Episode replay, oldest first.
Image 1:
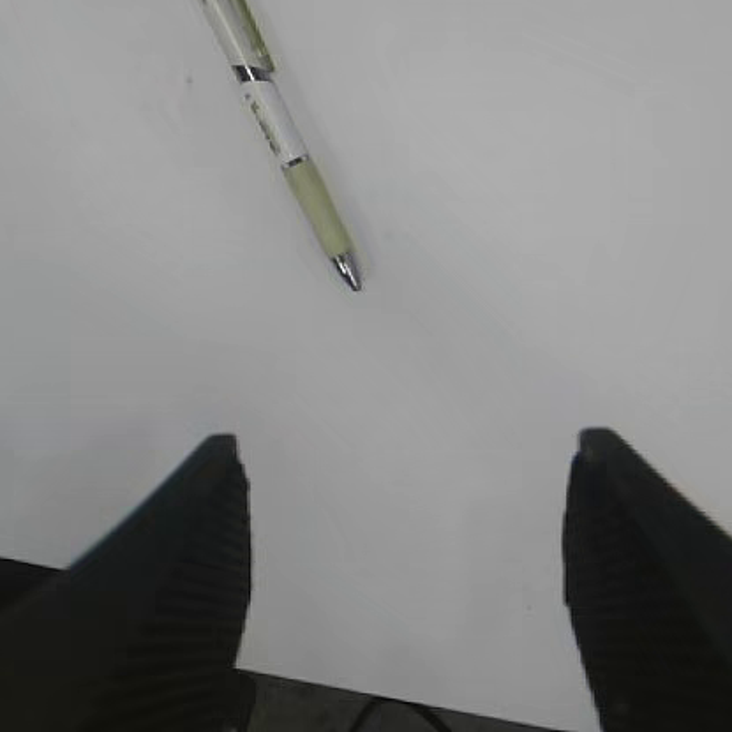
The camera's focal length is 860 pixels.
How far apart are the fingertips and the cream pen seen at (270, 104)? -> approx 9.0 inches
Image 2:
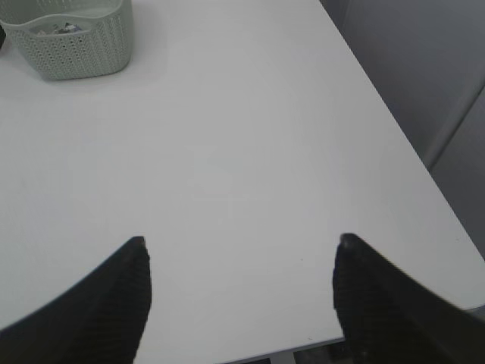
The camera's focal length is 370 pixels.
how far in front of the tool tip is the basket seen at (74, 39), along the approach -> Still 15.1 inches.
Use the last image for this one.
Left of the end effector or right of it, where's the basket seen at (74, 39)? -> Left, that's it.
